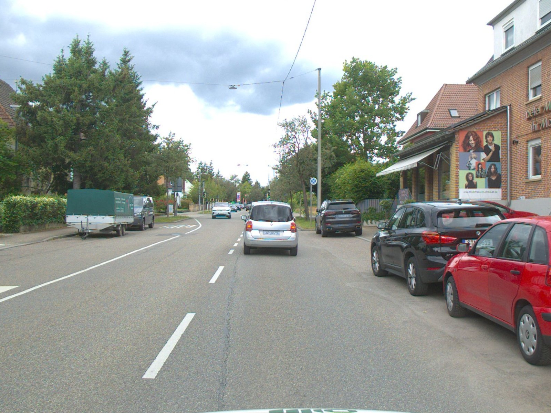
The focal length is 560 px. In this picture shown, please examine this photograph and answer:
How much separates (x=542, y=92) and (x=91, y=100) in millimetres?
35886

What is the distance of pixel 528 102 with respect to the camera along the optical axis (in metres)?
23.9

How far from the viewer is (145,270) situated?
1252 cm

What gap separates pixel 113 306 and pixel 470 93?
49.9m

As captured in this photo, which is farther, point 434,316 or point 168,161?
point 168,161

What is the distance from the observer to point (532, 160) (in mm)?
24025

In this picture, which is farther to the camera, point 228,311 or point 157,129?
point 157,129

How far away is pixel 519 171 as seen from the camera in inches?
976

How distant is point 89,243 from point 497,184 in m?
17.9

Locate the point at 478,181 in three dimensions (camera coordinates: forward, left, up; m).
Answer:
(25.74, -9.46, 1.10)

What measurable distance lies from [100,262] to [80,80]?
31.7m

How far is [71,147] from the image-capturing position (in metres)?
46.0

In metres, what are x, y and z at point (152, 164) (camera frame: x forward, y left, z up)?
(47.47, 10.51, 3.40)

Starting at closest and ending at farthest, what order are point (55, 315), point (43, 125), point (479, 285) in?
1. point (479, 285)
2. point (55, 315)
3. point (43, 125)

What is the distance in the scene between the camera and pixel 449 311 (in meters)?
8.17

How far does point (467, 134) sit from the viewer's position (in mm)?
25702

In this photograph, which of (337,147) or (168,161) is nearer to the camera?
(337,147)

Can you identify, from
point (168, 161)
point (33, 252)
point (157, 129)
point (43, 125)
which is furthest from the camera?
point (157, 129)

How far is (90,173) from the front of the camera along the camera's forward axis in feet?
139

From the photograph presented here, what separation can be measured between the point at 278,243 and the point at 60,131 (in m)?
28.4

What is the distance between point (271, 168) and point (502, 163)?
31.1 metres

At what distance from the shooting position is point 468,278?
7.44 metres

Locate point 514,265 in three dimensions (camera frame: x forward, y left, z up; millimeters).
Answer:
(6027, -2603, -609)
